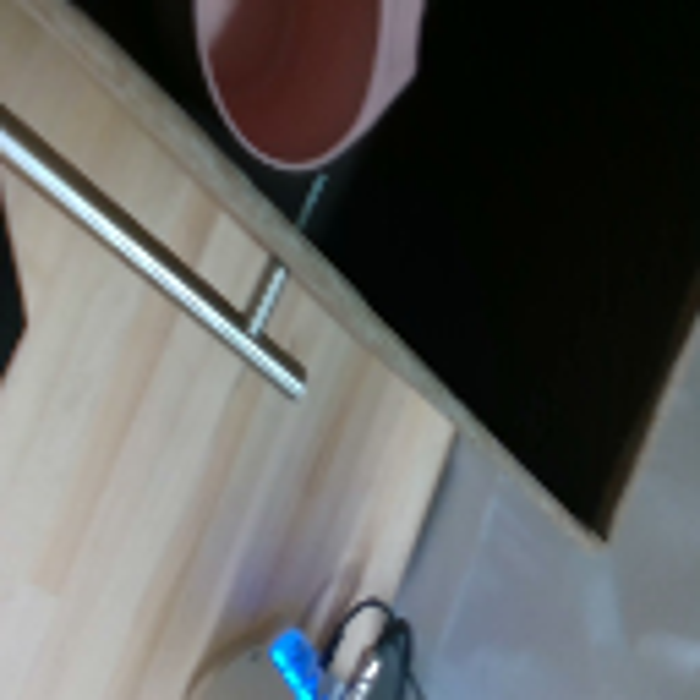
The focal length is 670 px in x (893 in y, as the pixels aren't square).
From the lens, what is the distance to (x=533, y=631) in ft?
2.113

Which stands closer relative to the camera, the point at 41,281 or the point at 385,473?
the point at 41,281

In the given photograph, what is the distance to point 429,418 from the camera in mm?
760

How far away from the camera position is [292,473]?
681 millimetres

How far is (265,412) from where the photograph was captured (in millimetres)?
655

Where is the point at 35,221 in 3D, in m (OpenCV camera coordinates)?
(-0.243, -0.073, 0.525)

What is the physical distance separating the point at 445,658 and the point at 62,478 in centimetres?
39.4

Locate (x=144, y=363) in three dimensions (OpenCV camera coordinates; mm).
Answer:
(-179, 10, 588)

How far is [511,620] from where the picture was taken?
2.176 feet

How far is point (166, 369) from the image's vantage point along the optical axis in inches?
23.54

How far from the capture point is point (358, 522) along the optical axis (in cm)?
73.2

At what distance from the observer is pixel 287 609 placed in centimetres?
70.2

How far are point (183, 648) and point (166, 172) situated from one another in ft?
1.102

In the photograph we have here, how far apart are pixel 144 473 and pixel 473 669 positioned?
13.68 inches

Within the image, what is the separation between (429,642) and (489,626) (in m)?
0.073

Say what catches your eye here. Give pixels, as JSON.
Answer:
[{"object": "pink recepticle", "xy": [308, 68]}]
